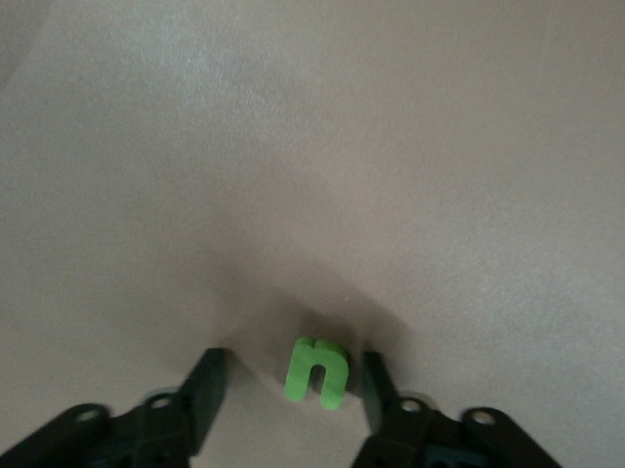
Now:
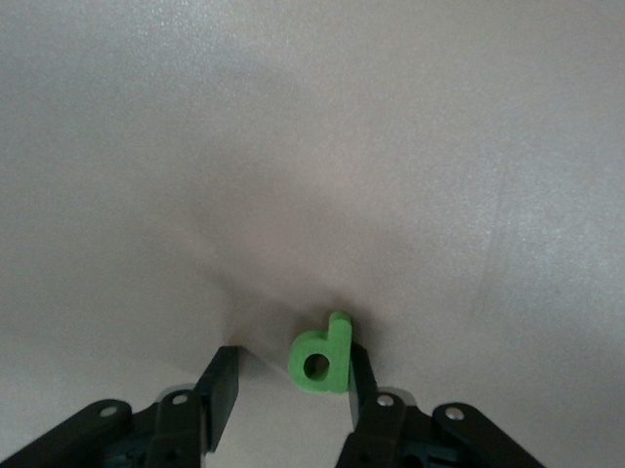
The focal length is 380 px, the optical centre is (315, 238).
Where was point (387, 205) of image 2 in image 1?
out of view
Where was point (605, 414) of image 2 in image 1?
out of view
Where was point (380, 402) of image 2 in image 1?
on the gripper
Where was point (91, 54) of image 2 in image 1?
[81, 365]
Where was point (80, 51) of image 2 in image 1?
[72, 362]
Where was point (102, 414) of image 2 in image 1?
on the gripper
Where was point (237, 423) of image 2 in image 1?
out of view
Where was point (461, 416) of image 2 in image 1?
on the gripper
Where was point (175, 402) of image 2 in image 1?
on the gripper
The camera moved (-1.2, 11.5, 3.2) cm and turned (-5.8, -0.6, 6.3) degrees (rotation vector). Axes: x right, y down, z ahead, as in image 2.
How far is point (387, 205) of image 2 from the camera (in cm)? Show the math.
Same point in image 1: out of view, so can't triangulate
Estimated depth ≈ 14.1 cm
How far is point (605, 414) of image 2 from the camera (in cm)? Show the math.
Same point in image 1: out of view, so can't triangulate
Estimated depth ≈ 15.4 cm
